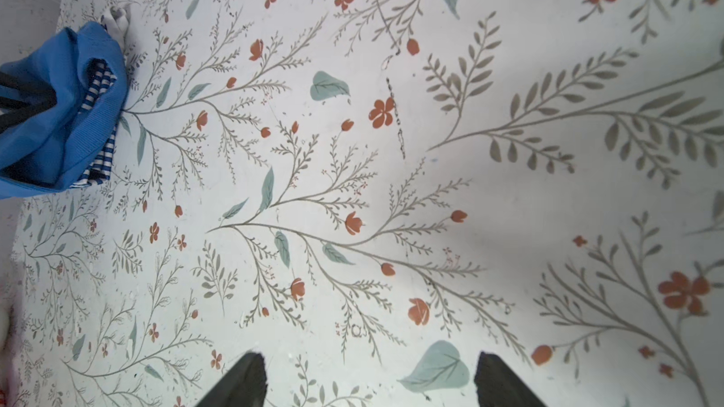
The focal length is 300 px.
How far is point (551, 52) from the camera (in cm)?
13.1
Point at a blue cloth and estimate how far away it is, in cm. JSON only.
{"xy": [35, 159], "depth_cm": 29.9}
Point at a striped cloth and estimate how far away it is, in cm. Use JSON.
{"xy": [98, 172], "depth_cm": 32.1}
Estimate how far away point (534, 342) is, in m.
0.12
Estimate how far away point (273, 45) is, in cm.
22.0
